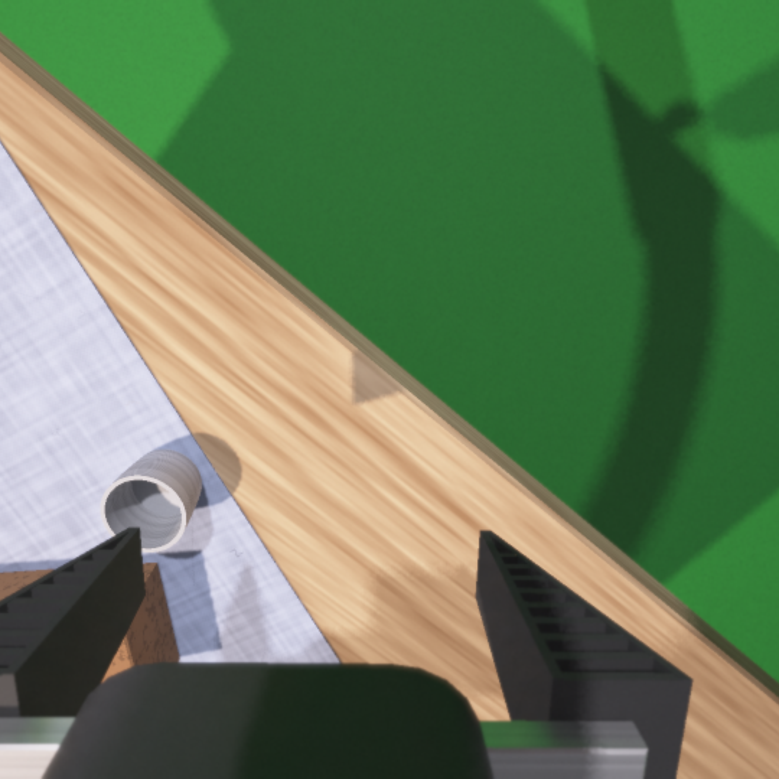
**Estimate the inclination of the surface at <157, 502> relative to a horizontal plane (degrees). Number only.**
0

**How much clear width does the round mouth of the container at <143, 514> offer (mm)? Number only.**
27

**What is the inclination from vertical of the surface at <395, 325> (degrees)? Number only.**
90

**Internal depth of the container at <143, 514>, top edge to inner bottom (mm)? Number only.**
21

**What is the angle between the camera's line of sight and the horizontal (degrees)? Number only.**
71

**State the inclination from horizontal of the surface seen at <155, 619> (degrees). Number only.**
90

